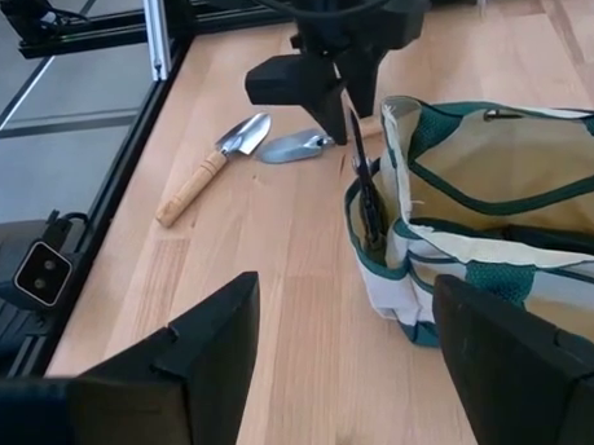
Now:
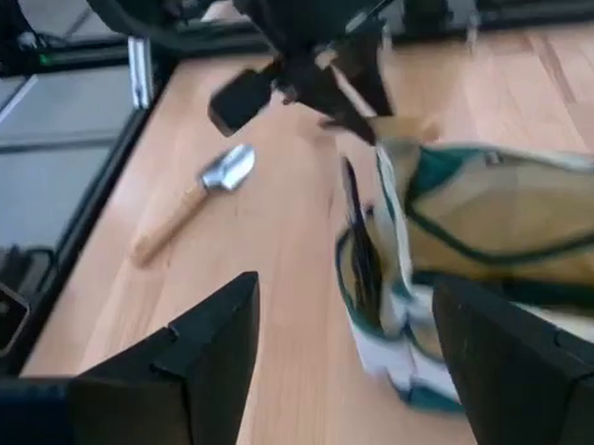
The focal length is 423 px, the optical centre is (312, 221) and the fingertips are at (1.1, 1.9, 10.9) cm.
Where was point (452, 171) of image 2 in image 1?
[452, 127]
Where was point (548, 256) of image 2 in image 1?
[542, 204]
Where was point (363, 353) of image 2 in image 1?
[371, 294]
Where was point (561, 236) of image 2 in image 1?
[553, 184]
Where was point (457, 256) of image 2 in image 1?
[457, 206]
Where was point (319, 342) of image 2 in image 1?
[332, 288]
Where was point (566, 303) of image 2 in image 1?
[560, 248]
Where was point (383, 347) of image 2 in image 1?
[389, 283]
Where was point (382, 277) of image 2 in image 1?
[387, 222]
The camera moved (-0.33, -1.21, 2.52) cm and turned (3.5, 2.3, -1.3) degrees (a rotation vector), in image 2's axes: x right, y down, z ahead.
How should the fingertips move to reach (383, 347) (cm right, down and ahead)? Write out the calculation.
Same point in image 1: (389, 283)
Lens distortion: small
With the camera's turn undone = (389, 283) rotated by (-3.5, -2.3, 1.3) degrees = (371, 311)
Shift in y = 311 - 347 = -36 px
Pixels from centre = 311 - 221 = 90 px
Depth = (focal length × move down - pixels from centre × move ahead) / shift = (423 × (-1.21) - 90 × 2.52) / (-36) = (-511.83 - 226.8) / (-36) = -738.63 / (-36) = 20.5 cm
Right of the camera = (x - centre x) × depth / focal length = (383 - 312) × 20.5 / 423 = 3.4 cm
Down from the camera = (y - centre y) × depth / focal length = (347 - 221) × 20.5 / 423 = 6.1 cm
Offset = (right, down, depth) - fingertips = (3.4, 6.1, 20.5) - (1.1, 1.9, 10.9) = (2.3, 4.2, 9.6) cm
Would closing now pinch that exact spot? no
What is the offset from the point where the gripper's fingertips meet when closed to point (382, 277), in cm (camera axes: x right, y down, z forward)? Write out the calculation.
Same point in image 1: (387, 222)
Lens distortion: small
With the camera's turn undone = (387, 222) rotated by (-3.5, -2.3, 1.3) degrees = (369, 249)
Shift in y = 249 - 277 = -28 px
Pixels from centre = 249 - 221 = 28 px
Depth = (focal length × move down - pixels from centre × move ahead) / shift = (423 × (-1.21) - 28 × 2.52) / (-28) = (-511.83 - 70.56) / (-28) = -582.39 / (-28) = 20.8 cm
Right of the camera = (x - centre x) × depth / focal length = (382 - 312) × 20.8 / 423 = 3.4 cm
Down from the camera = (y - centre y) × depth / focal length = (277 - 221) × 20.8 / 423 = 2.8 cm
Offset = (right, down, depth) - fingertips = (3.4, 2.8, 20.8) - (1.1, 1.9, 10.9) = (2.3, 0.9, 9.9) cm
Would closing now pinch that exact spot? no
